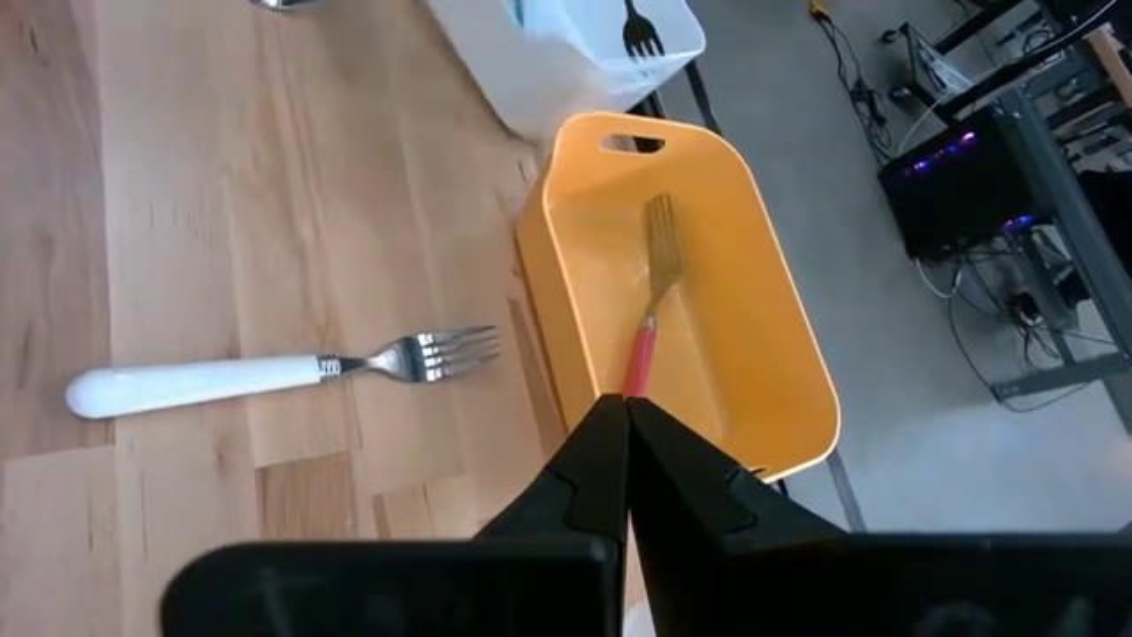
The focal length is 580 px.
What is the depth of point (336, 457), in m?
0.25
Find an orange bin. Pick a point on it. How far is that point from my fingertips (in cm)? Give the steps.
Where the fingertips would meet: at (632, 416), depth: about 10.9 cm
Orange bin: at (681, 285), depth: about 38.6 cm
Forward = object depth - fingertip depth = 38.6 - 10.9 = 27.7 cm
Right of the fingertips: about 6.0 cm
Down from the fingertips: about -4.1 cm
Total distance = sqrt(forward^2 + right^2 + down^2) = sqrt(27.7^2 + 6.0^2 + (-4.1)^2) = 28.6 cm
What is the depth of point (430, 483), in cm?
26.8
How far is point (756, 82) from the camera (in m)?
2.37
